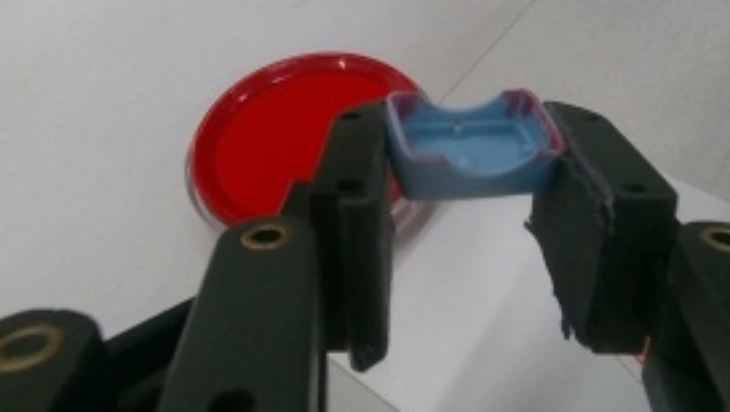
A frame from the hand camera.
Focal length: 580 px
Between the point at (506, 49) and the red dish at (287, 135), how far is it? 9.0 centimeters
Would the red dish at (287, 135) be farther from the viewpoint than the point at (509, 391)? Yes
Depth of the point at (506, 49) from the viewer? 21.6 centimeters
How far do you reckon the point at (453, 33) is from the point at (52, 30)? 17.6 centimeters
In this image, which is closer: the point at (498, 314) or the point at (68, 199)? The point at (498, 314)
